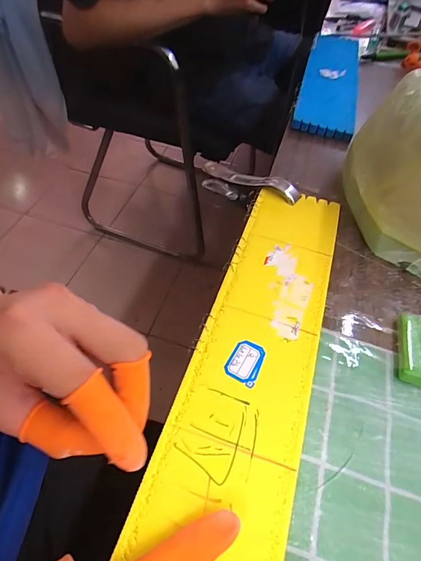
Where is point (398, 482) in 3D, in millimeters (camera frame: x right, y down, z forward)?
(113, 121, 214)

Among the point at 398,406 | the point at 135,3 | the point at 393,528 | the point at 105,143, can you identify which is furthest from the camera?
the point at 105,143

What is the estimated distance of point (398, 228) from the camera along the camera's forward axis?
1.024 ft

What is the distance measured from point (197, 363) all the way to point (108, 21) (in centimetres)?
71.4

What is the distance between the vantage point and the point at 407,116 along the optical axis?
0.29 m

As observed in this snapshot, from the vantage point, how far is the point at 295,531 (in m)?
0.20

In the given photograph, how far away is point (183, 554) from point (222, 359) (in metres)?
0.11

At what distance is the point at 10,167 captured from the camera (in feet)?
5.22

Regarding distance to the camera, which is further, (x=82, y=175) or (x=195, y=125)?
(x=82, y=175)

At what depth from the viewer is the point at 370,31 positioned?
2.415 ft

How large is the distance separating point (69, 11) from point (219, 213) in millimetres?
845

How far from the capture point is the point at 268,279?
28.9 cm

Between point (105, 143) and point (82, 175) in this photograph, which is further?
point (82, 175)

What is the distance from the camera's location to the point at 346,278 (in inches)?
12.38

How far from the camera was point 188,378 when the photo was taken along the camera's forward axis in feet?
0.76

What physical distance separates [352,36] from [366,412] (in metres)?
0.73

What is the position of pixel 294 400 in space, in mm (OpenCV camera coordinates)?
(54, 77, 229)

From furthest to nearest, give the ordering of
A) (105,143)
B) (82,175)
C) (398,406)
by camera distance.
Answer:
(82,175) → (105,143) → (398,406)

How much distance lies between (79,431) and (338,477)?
0.15 m

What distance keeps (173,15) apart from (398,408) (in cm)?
74.5

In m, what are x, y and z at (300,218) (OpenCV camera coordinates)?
(0.086, -0.059, 0.341)

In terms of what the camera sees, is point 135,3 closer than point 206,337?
No

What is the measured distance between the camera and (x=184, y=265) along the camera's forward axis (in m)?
1.20
